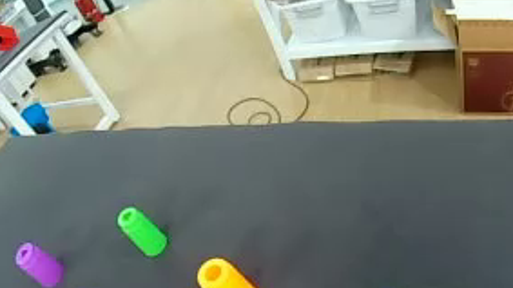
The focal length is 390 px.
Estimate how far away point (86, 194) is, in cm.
51.4
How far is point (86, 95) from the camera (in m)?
2.59
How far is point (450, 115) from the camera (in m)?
1.39
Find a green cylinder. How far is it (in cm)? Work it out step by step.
Location: (135, 221)
Opposite edges: (121, 211), (161, 251)
Size in pixels = √((161 − 121)² + (251 − 211)²) = 57 px
Actual size ≈ 5.9 cm
Depth = focal length × actual size / size in pixels = 390 × 5.9 / 57 = 40.4 cm
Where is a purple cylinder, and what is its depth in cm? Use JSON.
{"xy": [46, 270], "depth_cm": 40.2}
